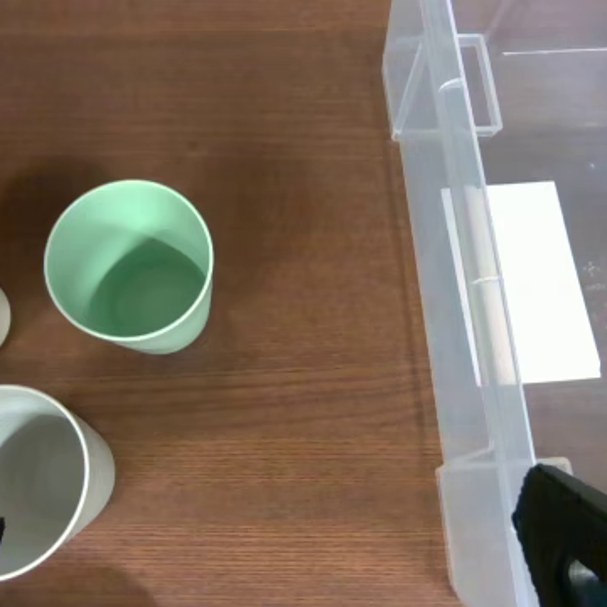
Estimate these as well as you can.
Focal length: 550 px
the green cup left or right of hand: left
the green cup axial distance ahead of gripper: 22.4 cm
